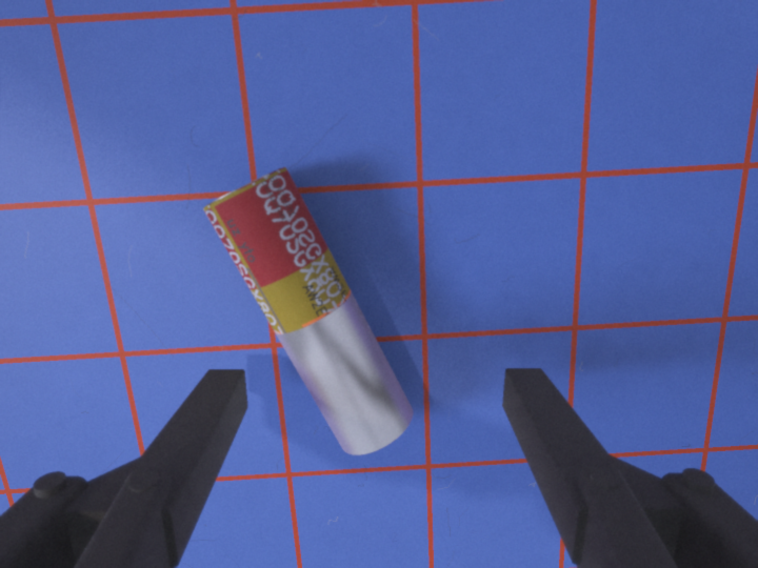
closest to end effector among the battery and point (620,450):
battery
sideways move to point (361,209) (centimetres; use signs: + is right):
-0.3
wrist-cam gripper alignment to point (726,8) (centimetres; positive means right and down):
(8.2, -8.8)
